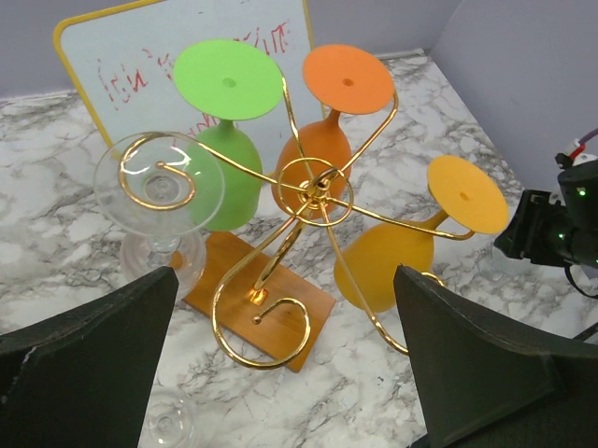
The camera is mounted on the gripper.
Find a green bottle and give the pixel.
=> not in view
